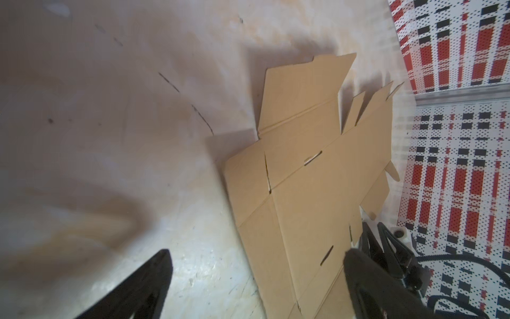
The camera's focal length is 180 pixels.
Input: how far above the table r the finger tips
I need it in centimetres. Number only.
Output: 5.4
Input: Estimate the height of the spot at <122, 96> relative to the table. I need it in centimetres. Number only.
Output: 0.0
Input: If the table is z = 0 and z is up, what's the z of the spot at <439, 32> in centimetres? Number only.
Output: 5.6
